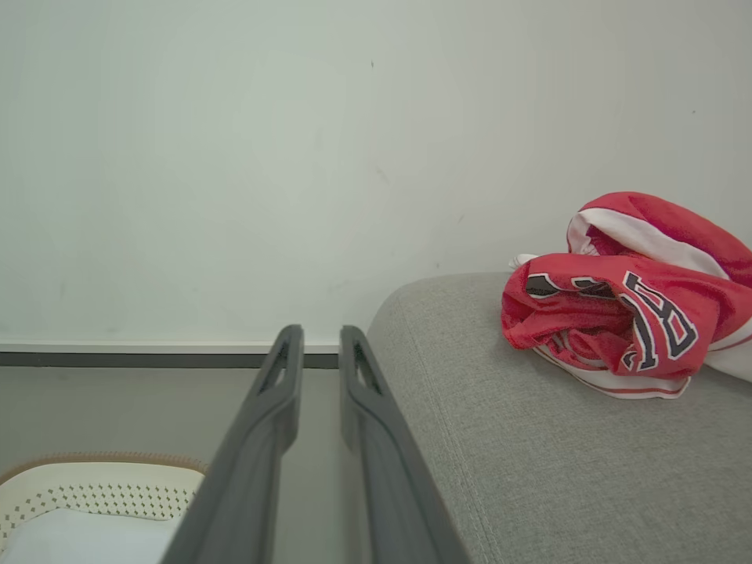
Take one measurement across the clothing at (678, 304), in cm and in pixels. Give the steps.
Physical span ≈ 13.4 cm
Endpoints: (631, 398), (718, 226)
Span in the image = sqrt((718 - 631)^2 + (398 - 226)^2) = 193 px
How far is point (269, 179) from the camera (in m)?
0.670
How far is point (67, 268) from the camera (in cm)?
75.2
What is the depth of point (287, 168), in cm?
66.1
